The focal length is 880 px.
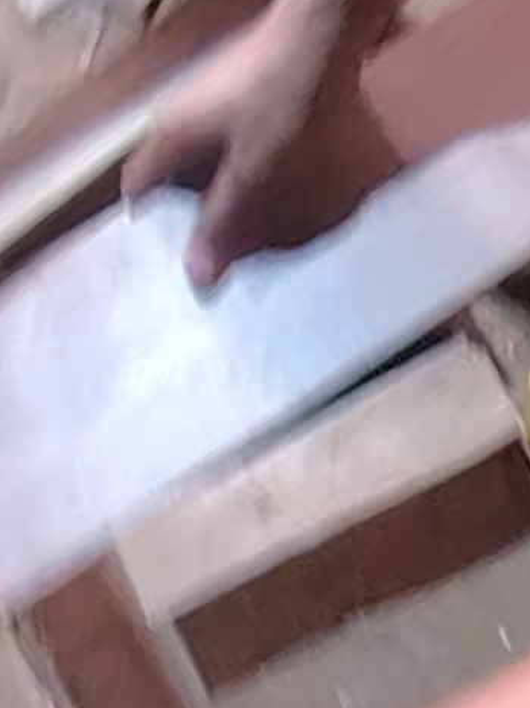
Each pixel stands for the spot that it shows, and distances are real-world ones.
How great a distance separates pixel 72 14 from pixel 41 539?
3.770 feet

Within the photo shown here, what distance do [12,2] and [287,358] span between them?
115.7cm

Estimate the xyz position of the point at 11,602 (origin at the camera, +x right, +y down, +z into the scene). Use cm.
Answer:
(-12.3, 11.9, 42.5)

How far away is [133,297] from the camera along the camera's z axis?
46.6 centimetres

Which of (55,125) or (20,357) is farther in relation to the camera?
(55,125)

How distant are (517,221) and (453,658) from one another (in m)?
0.862

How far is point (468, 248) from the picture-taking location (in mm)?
452

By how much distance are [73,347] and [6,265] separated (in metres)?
0.752

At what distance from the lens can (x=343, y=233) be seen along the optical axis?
45.6cm

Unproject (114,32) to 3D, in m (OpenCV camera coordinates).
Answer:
(-0.240, -0.514, 1.370)

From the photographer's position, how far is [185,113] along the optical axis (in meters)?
0.429

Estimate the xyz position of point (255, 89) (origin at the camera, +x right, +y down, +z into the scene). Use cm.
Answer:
(-0.5, -12.9, 42.0)

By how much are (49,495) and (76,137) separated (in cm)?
78.2

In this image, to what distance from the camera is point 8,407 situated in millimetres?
452

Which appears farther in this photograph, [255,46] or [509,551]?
[509,551]

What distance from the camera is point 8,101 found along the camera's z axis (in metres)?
1.355

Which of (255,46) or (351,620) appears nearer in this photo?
(255,46)

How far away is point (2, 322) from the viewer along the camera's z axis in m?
0.457

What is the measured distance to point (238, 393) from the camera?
0.453m

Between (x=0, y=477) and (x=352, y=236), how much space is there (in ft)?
0.716

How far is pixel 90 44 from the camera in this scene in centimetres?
137.1
